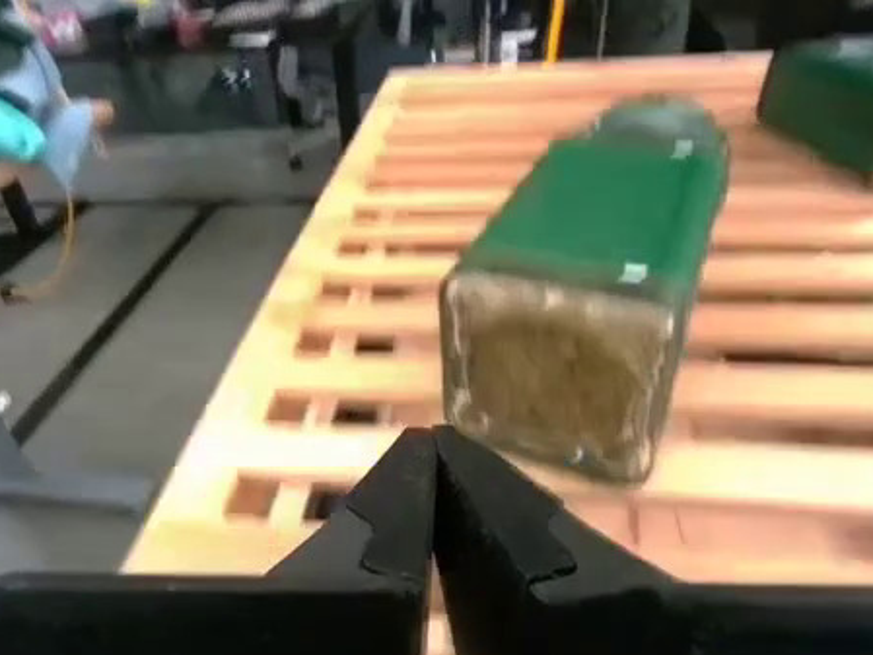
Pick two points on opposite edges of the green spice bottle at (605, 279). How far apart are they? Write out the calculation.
True size ~ 4.3 cm
Edge pixels: (473, 244), (691, 302)
Apparent size = sqrt((691 - 473)**2 + (302 - 244)**2) = 226 px
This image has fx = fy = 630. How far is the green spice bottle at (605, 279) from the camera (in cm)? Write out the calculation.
Depth = focal length * true size / apparent size = 630 * 4.3 / 226 = 12.0 cm
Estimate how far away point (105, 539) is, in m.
1.366
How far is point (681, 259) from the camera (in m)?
0.120
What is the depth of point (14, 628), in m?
0.036
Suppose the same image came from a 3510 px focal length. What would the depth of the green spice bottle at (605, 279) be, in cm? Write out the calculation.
Depth = focal length * true size / apparent size = 3510 * 4.3 / 226 = 66.8 cm
